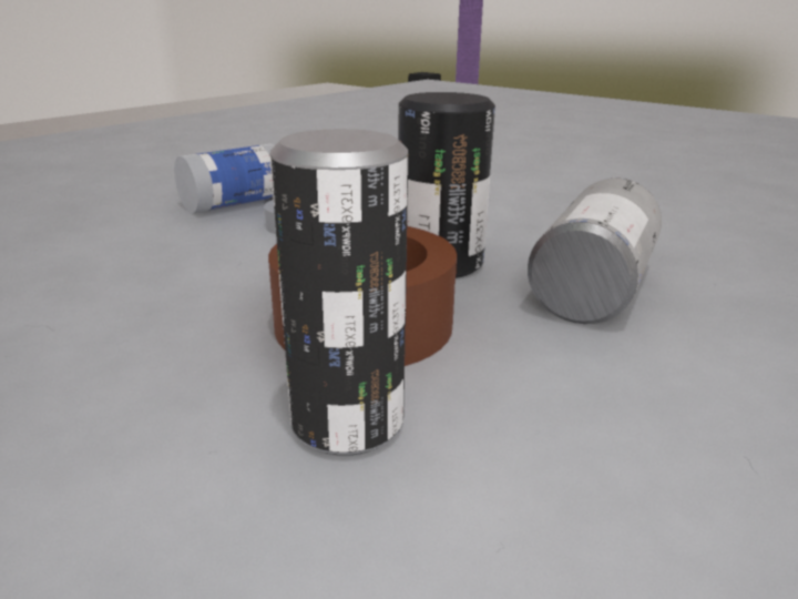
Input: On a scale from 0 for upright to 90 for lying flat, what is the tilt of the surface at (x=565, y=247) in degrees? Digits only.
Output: 0
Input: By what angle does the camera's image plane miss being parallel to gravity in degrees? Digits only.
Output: 26
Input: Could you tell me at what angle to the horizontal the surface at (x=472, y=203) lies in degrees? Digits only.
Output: 90
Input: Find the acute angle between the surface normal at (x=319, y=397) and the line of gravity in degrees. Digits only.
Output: 90
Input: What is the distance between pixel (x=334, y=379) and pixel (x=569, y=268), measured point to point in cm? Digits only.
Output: 18.5
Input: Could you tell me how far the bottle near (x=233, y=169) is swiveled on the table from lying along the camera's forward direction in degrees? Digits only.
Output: 51
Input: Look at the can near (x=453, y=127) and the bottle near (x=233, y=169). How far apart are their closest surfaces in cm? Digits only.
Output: 17.6
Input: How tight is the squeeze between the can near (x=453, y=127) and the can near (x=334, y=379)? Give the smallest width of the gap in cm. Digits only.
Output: 14.9
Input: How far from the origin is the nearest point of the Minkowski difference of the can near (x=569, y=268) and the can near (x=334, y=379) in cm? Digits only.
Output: 13.1
